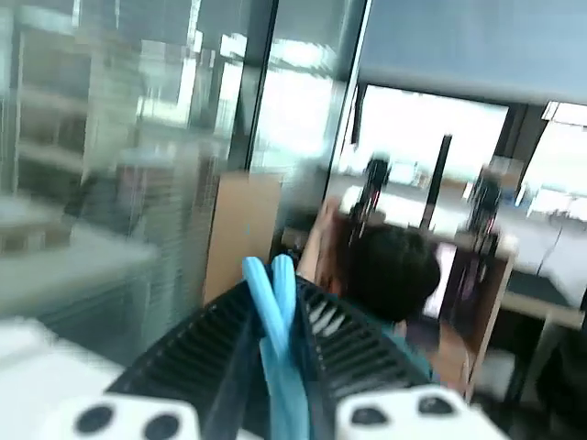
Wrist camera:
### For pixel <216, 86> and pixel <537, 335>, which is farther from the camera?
Pixel <537, 335>.

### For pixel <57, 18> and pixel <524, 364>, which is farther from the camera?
Pixel <524, 364>.

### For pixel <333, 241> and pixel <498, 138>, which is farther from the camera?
Pixel <498, 138>.

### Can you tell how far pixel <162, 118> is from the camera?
0.97 m.

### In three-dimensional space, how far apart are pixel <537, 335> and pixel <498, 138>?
0.92 m.

